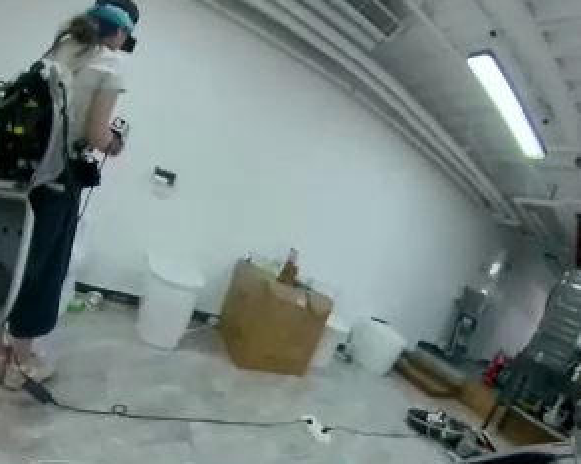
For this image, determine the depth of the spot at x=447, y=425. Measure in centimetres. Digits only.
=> 168.3
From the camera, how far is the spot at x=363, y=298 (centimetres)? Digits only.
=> 331.1
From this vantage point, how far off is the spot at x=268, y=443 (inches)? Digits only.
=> 47.6
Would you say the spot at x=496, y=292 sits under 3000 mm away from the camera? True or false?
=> false
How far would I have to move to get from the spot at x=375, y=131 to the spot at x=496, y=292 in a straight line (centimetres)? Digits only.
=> 354.8
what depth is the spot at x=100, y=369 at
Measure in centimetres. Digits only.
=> 137.6
